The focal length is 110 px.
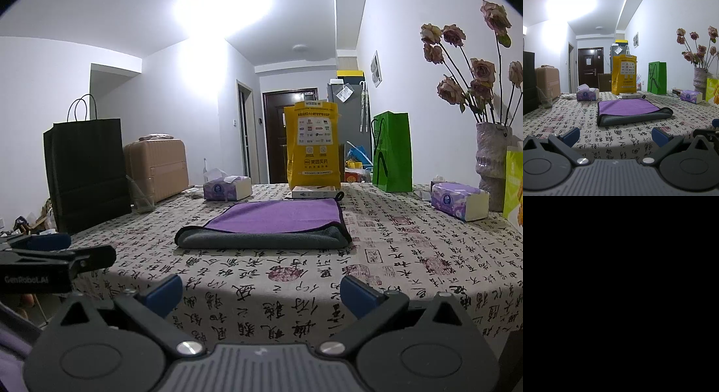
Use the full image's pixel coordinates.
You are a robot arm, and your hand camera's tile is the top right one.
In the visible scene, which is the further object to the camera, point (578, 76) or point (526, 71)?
point (578, 76)

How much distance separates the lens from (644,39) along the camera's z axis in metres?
2.020

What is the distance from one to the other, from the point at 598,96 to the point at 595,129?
1.417ft

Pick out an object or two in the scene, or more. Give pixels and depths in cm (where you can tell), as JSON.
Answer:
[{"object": "green bag", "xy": [657, 78], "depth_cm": 86.2}, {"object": "towel", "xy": [630, 111], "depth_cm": 47.5}, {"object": "table", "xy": [571, 117], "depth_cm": 40.8}, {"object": "snack bag", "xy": [717, 93]}, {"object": "glass", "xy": [545, 98]}, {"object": "yellow bag", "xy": [624, 75], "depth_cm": 81.1}]

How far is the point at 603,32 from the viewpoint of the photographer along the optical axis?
4.093 m

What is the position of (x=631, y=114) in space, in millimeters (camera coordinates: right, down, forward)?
(41, 65, 443)

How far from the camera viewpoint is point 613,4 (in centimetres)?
209.9

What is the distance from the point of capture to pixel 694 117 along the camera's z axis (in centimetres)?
40.0

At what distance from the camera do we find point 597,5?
208.4 centimetres

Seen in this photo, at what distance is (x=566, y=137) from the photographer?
100mm

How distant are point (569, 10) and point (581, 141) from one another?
10.875 feet

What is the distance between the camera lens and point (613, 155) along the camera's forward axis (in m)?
0.248

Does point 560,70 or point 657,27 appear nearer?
point 657,27

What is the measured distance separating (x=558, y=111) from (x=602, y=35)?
4.797 m

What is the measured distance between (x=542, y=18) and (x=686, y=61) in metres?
3.667

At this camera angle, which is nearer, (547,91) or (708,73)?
(547,91)

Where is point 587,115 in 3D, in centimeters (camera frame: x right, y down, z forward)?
(-13.4, 7.2, 43.8)

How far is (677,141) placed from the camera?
0.255 ft
